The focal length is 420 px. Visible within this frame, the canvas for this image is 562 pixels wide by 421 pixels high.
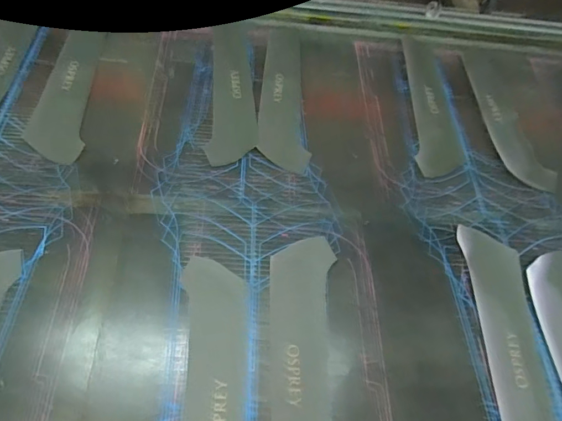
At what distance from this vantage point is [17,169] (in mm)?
764

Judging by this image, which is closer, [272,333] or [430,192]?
[272,333]

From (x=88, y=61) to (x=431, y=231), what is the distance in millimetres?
834

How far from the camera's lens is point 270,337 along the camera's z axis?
658 mm

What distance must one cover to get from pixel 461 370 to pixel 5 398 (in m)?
0.68

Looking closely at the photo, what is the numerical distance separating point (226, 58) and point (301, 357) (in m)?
0.70

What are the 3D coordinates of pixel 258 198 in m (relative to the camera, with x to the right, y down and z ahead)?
(-0.045, -0.023, 0.796)

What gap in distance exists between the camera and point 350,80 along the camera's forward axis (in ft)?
3.30

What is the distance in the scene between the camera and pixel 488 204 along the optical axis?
848 millimetres

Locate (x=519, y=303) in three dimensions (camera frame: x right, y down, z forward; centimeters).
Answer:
(41.6, 16.2, 74.5)

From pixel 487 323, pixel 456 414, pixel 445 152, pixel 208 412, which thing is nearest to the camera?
pixel 208 412

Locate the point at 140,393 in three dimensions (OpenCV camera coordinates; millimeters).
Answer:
(-202, 263, 591)

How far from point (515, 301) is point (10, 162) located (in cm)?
95.5

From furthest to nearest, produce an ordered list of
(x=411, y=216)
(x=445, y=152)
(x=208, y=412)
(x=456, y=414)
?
(x=445, y=152) > (x=411, y=216) > (x=456, y=414) > (x=208, y=412)

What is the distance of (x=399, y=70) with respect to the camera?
103.5 cm

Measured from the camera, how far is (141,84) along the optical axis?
3.032ft

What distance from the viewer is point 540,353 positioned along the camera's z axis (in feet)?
2.33

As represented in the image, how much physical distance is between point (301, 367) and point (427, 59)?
0.83m

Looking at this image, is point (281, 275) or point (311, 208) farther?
point (311, 208)

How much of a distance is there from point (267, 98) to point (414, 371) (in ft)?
2.06

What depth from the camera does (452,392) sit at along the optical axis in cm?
66.6

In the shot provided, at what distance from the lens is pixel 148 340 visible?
2.077 feet

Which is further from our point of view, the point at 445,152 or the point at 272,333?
the point at 445,152
